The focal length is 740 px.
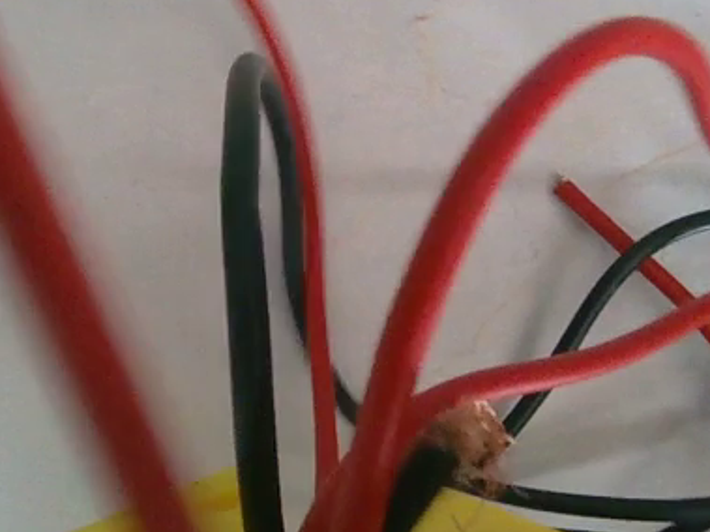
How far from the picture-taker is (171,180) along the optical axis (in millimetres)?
117

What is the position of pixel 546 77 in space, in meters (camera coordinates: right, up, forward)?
(0.033, 0.033, 0.129)

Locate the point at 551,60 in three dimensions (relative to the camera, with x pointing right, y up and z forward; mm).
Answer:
(34, 36, 130)

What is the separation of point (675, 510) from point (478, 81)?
0.076 m

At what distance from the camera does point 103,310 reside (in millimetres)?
115

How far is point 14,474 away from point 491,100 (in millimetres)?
99

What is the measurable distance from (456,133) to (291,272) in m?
0.037

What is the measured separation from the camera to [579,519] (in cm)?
12.8

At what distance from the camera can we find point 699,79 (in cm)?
13.5

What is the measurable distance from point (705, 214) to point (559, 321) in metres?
0.032

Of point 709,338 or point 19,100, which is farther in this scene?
point 709,338

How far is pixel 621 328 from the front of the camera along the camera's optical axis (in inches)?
5.21

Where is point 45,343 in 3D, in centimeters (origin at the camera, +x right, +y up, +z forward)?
(-4.9, -1.2, 11.3)

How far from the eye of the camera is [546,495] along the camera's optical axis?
122 mm

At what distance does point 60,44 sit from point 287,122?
39mm

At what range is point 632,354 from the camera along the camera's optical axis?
0.129 metres

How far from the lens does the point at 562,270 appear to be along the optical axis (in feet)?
0.427

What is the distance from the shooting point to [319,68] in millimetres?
122

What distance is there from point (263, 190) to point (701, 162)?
79 millimetres

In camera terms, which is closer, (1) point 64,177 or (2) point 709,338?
(1) point 64,177
